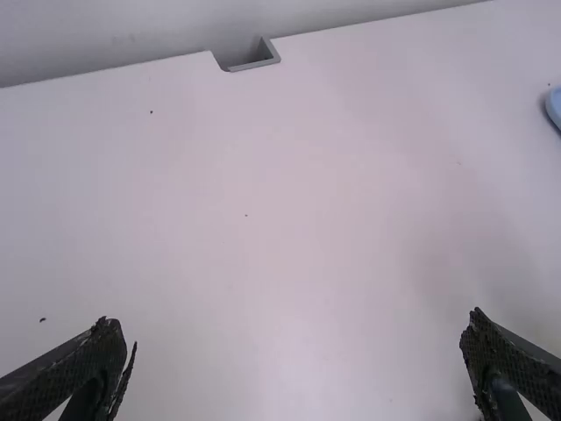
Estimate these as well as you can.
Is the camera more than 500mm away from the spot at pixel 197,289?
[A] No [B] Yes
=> A
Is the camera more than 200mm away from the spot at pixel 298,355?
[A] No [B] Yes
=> B
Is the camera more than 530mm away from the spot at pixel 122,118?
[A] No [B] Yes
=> A
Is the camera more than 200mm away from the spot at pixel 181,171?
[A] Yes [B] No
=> A
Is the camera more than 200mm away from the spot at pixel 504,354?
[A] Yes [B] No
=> B
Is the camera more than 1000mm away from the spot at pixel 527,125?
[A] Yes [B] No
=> B
